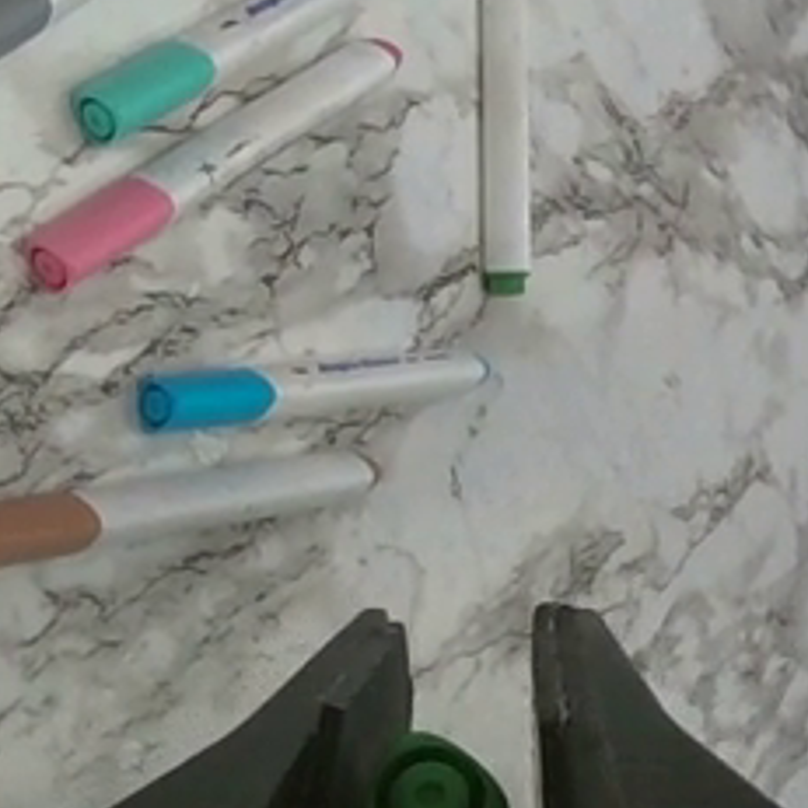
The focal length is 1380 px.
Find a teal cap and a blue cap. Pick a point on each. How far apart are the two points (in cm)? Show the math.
Teal cap: at (176, 71), depth ~ 28.0 cm
Blue cap: at (222, 397), depth ~ 29.5 cm
Difference in the image plane ~ 6.6 cm
Depth difference = 29.5 - 28.0 = 1.5 cm
Total distance = sqrt(difference in the image plane**2 + depth difference**2) = sqrt(6.6**2 + 1.5**2) = 6.8 cm
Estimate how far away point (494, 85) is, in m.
0.396
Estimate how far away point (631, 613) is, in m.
0.494
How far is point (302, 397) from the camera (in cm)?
32.1
